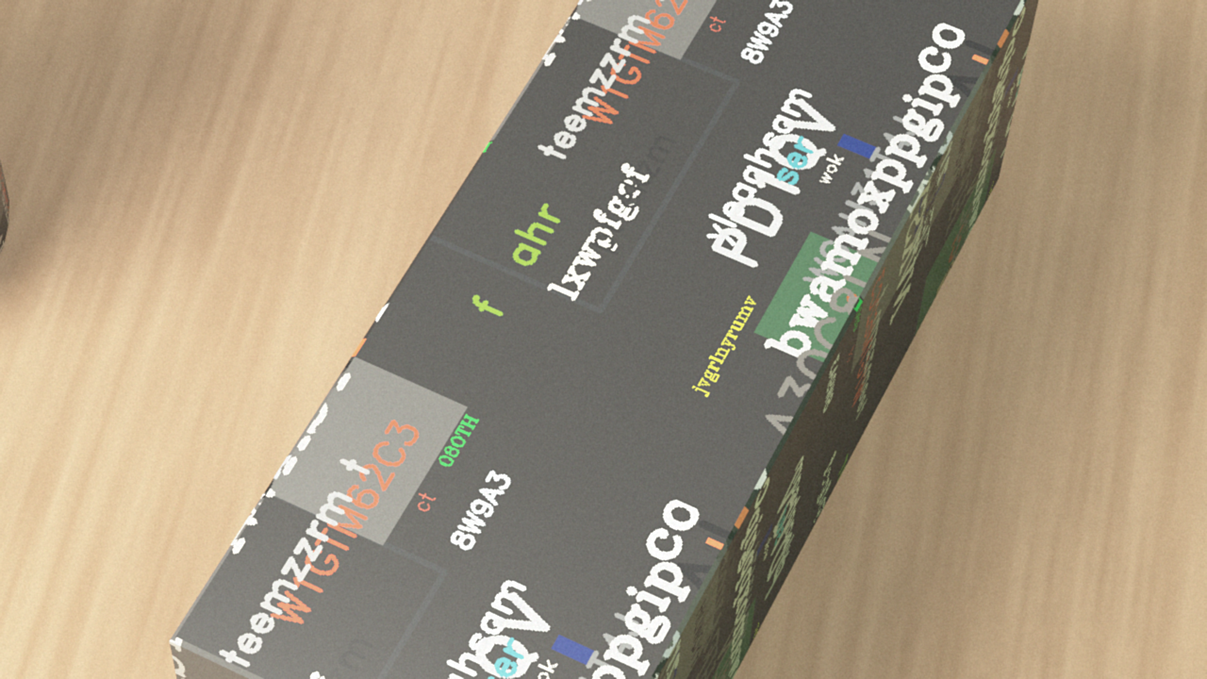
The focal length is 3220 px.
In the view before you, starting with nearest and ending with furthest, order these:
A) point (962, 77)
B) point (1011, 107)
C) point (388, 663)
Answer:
point (388, 663) < point (962, 77) < point (1011, 107)

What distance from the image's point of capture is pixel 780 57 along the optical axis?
0.590 metres

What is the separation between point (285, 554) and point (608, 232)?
0.084 metres

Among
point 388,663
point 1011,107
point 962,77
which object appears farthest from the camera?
point 1011,107

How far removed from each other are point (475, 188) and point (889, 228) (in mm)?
74

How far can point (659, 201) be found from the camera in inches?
22.54

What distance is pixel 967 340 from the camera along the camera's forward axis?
64.4cm

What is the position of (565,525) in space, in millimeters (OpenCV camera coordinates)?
(-6, 31, 537)

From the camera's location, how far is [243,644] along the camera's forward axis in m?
0.524

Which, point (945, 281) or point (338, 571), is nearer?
point (338, 571)

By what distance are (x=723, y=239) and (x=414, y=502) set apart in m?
0.075

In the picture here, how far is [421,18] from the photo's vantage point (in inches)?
26.91

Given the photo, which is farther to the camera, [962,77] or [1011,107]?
[1011,107]

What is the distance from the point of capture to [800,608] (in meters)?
0.611

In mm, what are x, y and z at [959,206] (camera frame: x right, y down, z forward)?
(69, -26, 627)

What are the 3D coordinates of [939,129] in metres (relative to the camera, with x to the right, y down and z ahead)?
(0.061, -0.038, 0.582)

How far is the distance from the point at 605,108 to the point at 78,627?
0.140 meters

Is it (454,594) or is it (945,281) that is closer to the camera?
(454,594)

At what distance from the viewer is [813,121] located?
583mm

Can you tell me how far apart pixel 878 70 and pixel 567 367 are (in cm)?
8.6

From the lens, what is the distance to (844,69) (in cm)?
58.9

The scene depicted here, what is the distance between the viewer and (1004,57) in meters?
0.603

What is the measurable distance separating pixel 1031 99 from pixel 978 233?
3.7cm
